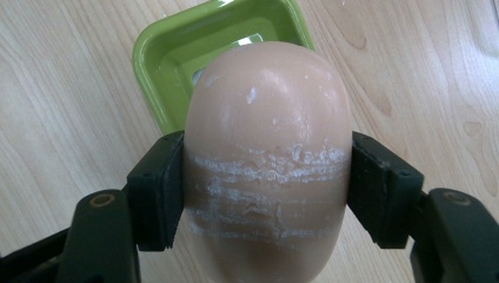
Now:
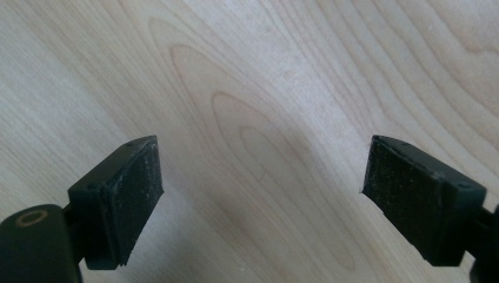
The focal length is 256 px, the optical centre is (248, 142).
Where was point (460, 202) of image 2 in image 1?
on the gripper
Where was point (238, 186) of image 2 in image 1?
out of view
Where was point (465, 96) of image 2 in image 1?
out of view
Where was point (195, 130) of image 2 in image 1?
out of view
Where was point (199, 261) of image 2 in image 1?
out of view
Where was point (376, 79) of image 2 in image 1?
out of view
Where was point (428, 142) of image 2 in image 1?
out of view
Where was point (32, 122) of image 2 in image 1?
out of view
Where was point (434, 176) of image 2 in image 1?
on the gripper
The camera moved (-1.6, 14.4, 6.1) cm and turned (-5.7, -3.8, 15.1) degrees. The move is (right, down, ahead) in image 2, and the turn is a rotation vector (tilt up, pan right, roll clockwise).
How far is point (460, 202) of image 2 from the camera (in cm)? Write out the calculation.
Same point in image 1: it moves with the camera, so can't triangulate
Depth by eye: about 6.4 cm
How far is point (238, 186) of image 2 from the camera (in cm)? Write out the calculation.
Same point in image 1: out of view, so can't triangulate
Depth by eye: about 13.4 cm
